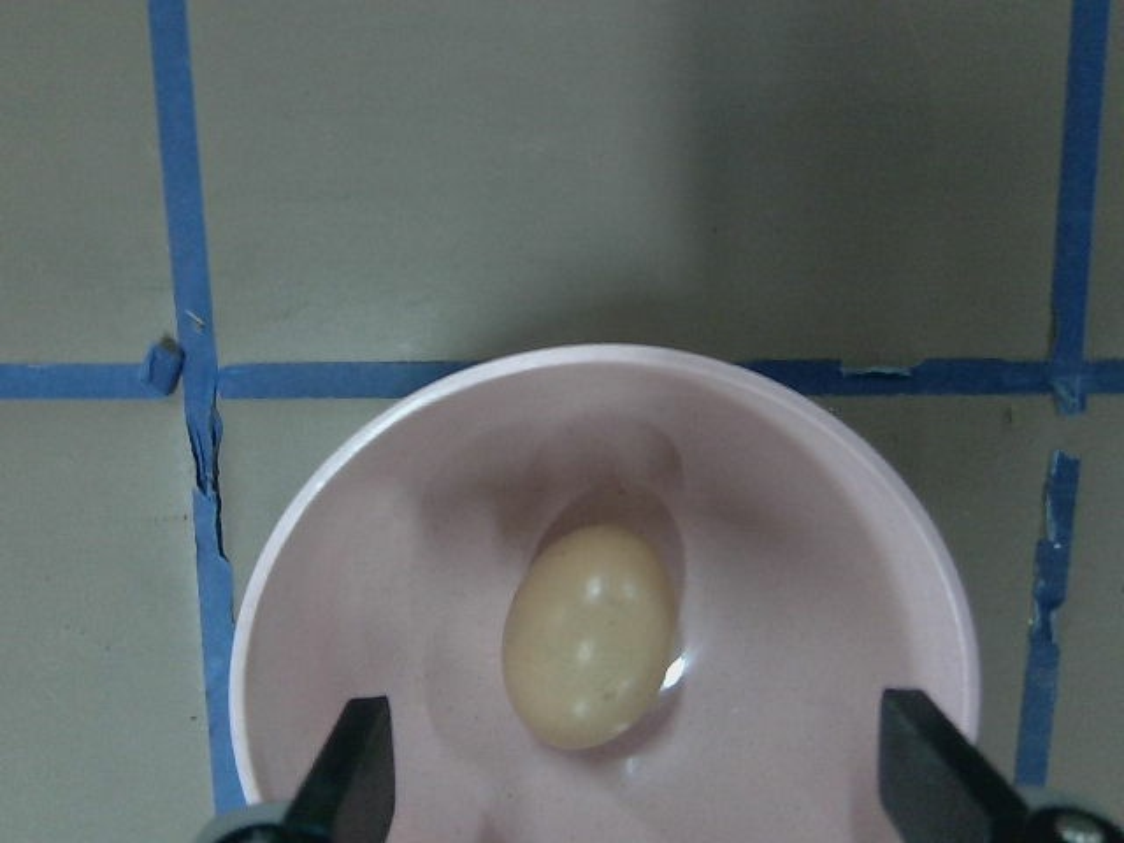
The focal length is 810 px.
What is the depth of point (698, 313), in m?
0.218
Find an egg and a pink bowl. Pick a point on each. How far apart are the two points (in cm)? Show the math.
Egg: at (590, 615), depth: about 19.5 cm
Pink bowl: at (821, 596), depth: about 19.8 cm
Gap in the image plane: about 5.6 cm
Depth gap = 19.8 - 19.5 = 0.3 cm
Distance = sqrt(gap in the image plane^2 + depth gap^2) = sqrt(5.6^2 + 0.3^2) = 5.6 cm
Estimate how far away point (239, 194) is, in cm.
21.3
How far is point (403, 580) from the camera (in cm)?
21.4
